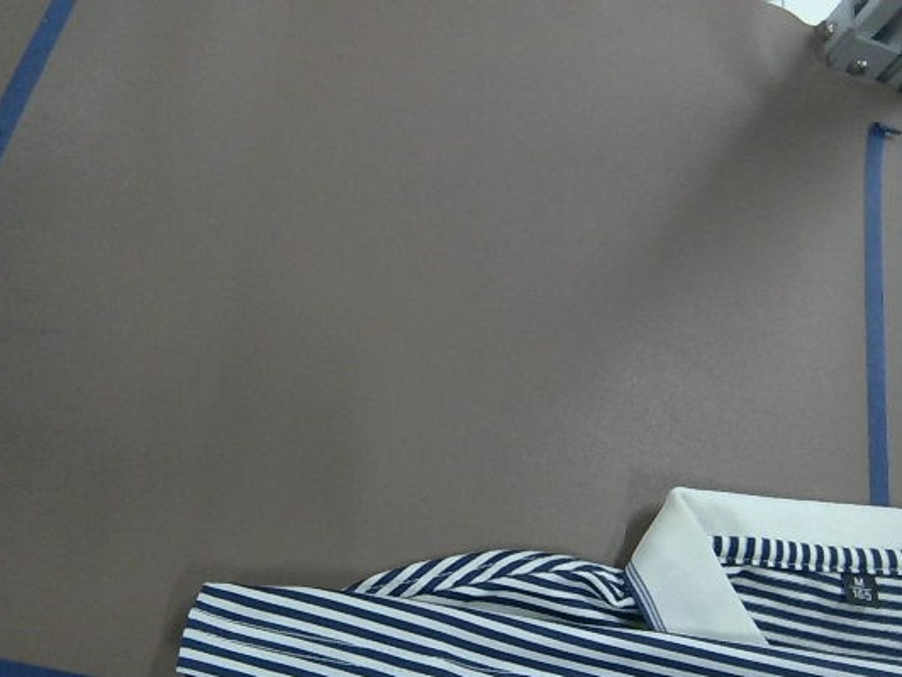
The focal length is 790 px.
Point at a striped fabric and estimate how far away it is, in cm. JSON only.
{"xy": [790, 584], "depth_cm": 31.7}
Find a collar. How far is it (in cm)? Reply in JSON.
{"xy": [685, 594], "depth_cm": 30.1}
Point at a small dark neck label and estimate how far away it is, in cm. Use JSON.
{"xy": [862, 589], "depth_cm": 32.2}
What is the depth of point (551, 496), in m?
0.315
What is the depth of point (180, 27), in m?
0.353
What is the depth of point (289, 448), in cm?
30.0
